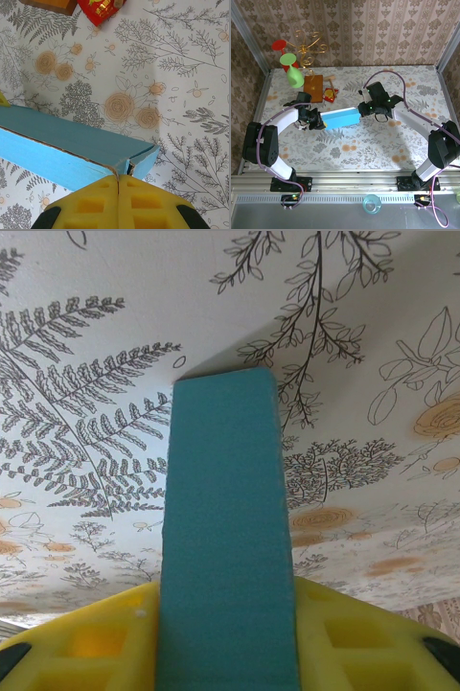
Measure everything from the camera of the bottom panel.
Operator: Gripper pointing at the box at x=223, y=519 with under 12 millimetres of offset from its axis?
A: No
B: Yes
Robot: A
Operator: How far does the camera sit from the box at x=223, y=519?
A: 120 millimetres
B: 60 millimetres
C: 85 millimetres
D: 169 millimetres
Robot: C
